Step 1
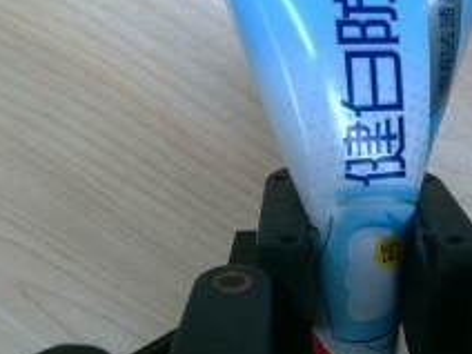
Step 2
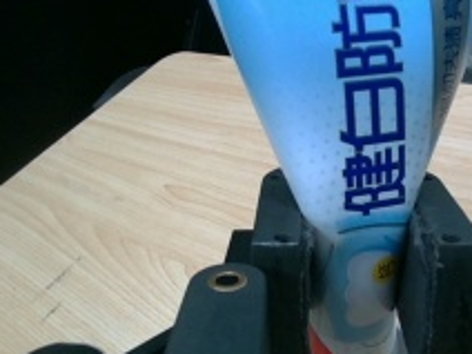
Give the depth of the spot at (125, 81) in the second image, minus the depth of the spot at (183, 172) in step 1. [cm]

159.9 centimetres

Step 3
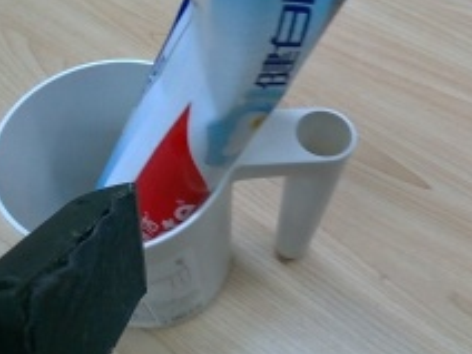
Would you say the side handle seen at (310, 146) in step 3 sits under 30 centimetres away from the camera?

yes

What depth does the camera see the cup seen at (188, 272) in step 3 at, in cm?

around 17.6 centimetres

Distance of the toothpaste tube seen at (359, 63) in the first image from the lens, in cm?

around 7.0 centimetres

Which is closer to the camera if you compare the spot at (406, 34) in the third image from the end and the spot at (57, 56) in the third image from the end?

the spot at (406, 34) in the third image from the end

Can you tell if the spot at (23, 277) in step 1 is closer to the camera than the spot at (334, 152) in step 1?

no

